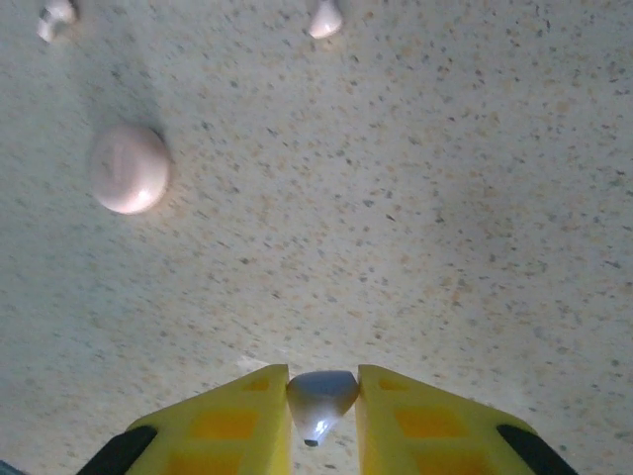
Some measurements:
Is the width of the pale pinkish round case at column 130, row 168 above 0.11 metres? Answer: No
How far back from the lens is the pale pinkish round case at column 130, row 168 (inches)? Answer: 7.8 inches
